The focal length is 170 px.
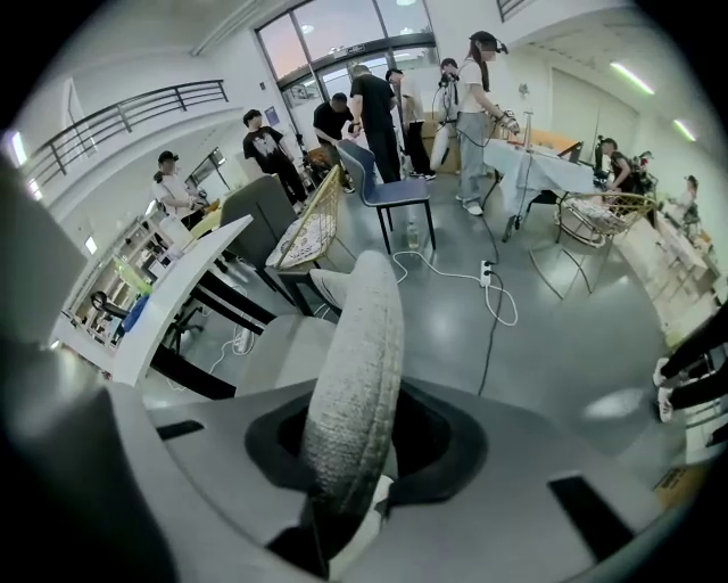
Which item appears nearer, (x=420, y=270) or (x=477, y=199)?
(x=420, y=270)

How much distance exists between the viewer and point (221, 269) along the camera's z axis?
1.965m

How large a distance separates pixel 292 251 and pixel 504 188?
131.1 centimetres

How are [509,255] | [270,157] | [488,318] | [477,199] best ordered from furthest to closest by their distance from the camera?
[270,157], [477,199], [509,255], [488,318]

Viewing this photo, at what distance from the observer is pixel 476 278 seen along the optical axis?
97.1 centimetres

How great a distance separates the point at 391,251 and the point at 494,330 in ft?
2.907

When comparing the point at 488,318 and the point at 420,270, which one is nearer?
the point at 488,318

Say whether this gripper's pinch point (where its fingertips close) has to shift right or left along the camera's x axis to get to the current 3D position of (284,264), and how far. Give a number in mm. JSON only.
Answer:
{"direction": "left", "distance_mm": 346}

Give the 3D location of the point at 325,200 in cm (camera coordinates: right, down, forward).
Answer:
(-14.5, -32.0, 55.2)

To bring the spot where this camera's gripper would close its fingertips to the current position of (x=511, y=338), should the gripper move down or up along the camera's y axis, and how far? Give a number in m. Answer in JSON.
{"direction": "down", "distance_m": 0.181}

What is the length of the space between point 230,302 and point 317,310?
633 mm

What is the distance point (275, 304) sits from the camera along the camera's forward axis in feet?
4.267

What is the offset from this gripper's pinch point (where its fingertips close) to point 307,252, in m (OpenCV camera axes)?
(-0.242, -0.221, 0.580)

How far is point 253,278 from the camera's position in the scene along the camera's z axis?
163.8 cm

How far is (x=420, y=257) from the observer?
3.906 ft

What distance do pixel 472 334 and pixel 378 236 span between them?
1.094m

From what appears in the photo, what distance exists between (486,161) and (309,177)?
3.421 metres

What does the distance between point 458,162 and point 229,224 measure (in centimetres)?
285.9

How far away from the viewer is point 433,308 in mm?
928

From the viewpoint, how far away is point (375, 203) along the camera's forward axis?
981 millimetres

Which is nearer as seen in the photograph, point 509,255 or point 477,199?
point 509,255

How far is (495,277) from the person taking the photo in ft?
3.067

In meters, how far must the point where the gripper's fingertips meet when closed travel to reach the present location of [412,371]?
0.756

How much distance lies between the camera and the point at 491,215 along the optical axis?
1.311 m

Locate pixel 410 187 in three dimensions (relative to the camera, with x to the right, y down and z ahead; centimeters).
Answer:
(28.5, -70.5, 103.1)

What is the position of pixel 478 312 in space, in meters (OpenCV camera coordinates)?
(0.603, 0.109, 0.840)

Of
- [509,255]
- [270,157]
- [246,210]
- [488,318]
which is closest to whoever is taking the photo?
[246,210]
